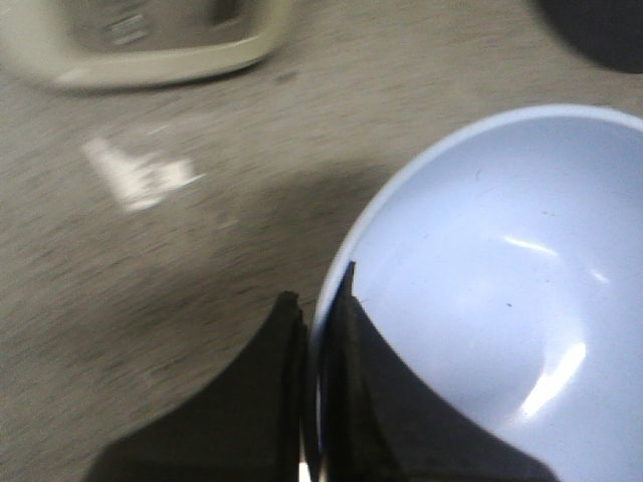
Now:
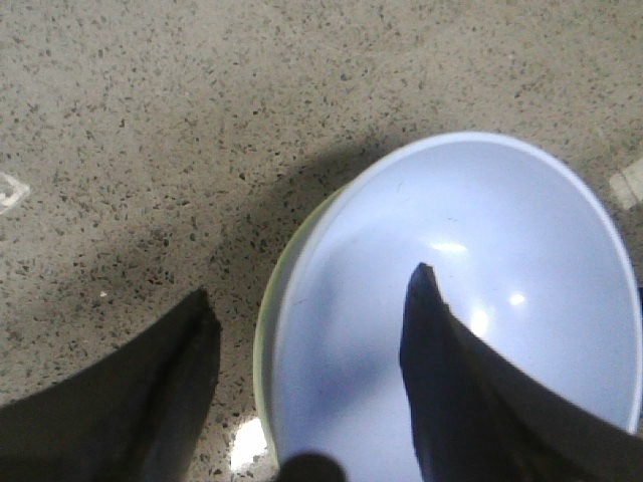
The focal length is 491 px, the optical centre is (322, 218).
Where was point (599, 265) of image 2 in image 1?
out of view
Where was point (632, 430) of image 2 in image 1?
out of view
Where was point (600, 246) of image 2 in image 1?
out of view
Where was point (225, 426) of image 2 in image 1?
hidden
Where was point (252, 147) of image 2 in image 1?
hidden
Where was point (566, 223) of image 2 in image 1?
out of view
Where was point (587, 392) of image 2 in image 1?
out of view
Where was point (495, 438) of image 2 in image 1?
on the gripper
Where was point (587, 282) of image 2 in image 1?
out of view
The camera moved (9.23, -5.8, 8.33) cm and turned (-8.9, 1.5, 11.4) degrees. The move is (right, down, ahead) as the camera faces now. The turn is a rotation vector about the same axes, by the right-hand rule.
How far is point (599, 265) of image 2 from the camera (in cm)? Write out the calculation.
In image 1: out of view, so can't triangulate
Depth ≈ 17.3 cm
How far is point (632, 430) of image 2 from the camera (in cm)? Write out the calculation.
In image 1: out of view, so can't triangulate
Depth ≈ 16.6 cm
